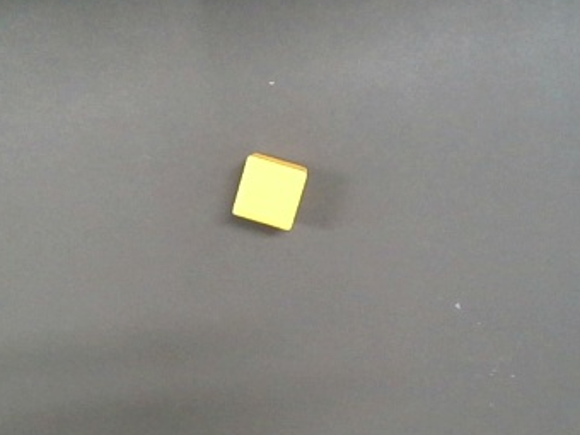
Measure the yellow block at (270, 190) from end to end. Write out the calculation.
Real size ~ 5.3 cm
Edges: (261, 223), (279, 159)
Size in the image = sqrt((279 - 261)**2 + (223 - 159)**2) = 66 px
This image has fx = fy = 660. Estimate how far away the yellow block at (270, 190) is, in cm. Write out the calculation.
Depth = focal length * real size / size in the image = 660 * 5.3 / 66 = 53.0 cm
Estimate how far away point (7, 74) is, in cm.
57.9
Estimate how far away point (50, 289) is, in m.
0.62
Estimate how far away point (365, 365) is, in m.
0.61
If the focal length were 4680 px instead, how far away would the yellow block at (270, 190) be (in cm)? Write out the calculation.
Depth = focal length * real size / size in the image = 4680 * 5.3 / 66 = 375.8 cm
